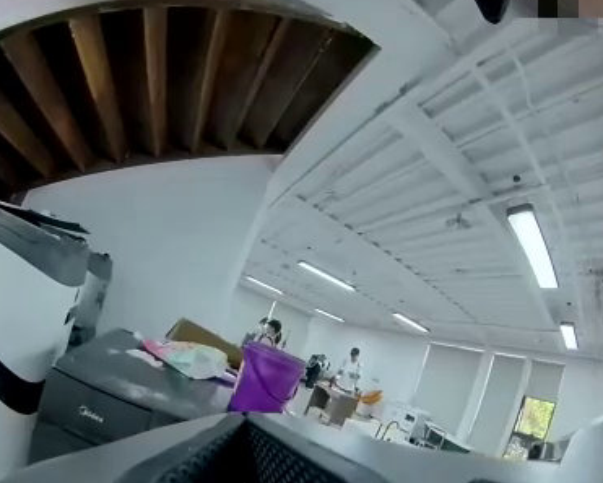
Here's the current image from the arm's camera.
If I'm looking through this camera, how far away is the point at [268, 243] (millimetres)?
4137

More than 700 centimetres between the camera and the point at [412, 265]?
no

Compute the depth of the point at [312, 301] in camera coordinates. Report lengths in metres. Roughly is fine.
5.64

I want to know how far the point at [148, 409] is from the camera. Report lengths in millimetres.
293

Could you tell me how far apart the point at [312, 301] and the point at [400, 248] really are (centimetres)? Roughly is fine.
301

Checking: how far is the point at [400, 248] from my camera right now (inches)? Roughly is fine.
123

